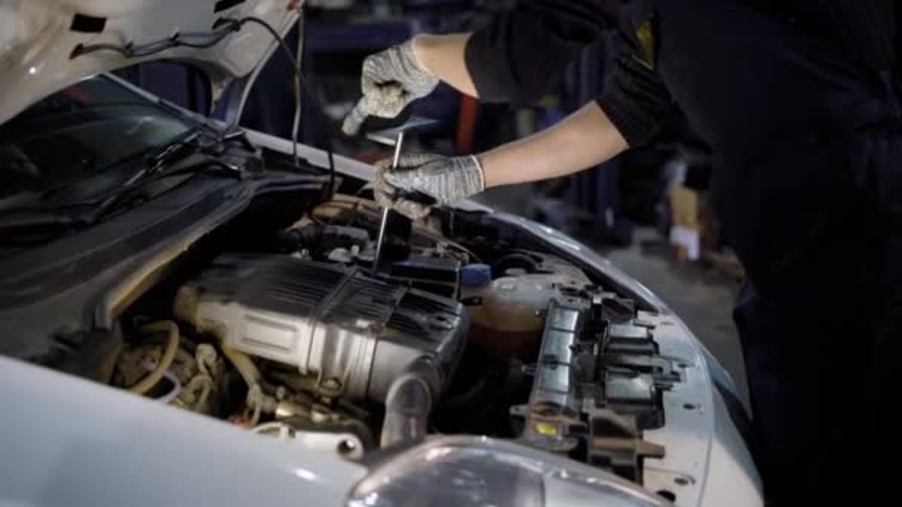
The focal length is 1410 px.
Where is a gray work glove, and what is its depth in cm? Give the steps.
Position in the image: (426, 181)
Opposite edges: (376, 189), (484, 175)
Span in the image = √((484 - 376)² + (189 - 175)²) = 109 px
Real span ≈ 17.5 cm
Depth = focal length · real span / span in the image = 1410 · 17.5 / 109 = 226.4 cm
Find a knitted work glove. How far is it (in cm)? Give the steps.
Position in the image: (389, 85)
Opposite edges: (343, 129), (417, 60)
Span in the image = √((417 - 343)² + (129 - 60)²) = 101 px
Real span ≈ 16.5 cm
Depth = focal length · real span / span in the image = 1410 · 16.5 / 101 = 230.3 cm
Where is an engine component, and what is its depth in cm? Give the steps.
Position in the image: (325, 320)
Opposite edges: (177, 294), (462, 350)
Span in the image = √((462 - 177)² + (350 - 294)²) = 290 px
Real span ≈ 40.1 cm
Depth = focal length · real span / span in the image = 1410 · 40.1 / 290 = 195.0 cm
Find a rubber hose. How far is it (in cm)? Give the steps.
Position in the image: (163, 359)
Opposite edges: (143, 393), (171, 320)
Span in the image = √((171 - 143)² + (393 - 320)²) = 78 px
Real span ≈ 10.2 cm
Depth = focal length · real span / span in the image = 1410 · 10.2 / 78 = 184.4 cm
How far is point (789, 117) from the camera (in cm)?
185.5
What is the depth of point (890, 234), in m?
1.868
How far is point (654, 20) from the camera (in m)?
1.937
